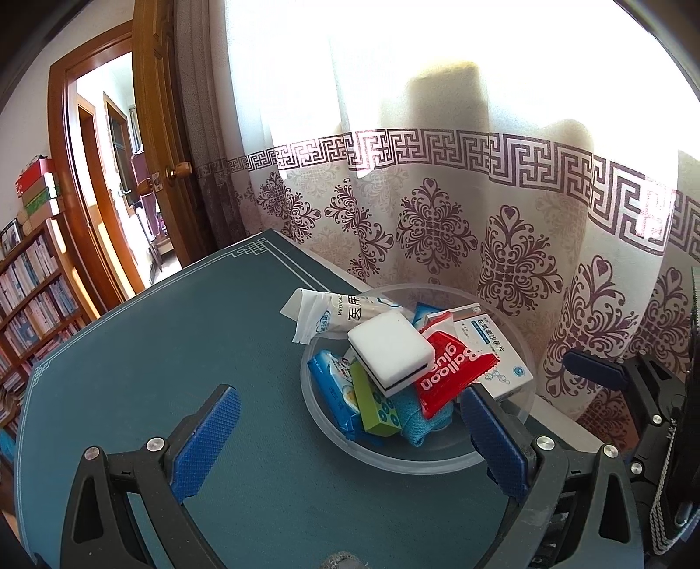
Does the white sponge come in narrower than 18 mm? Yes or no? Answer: no
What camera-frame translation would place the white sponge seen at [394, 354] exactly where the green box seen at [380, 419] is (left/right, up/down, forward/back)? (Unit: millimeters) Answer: left by 9 mm, down by 45 mm, back by 5 mm
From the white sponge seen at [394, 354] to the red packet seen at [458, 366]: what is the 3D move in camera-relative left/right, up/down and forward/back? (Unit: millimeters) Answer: right by 47 mm, down by 10 mm, forward by 1 mm
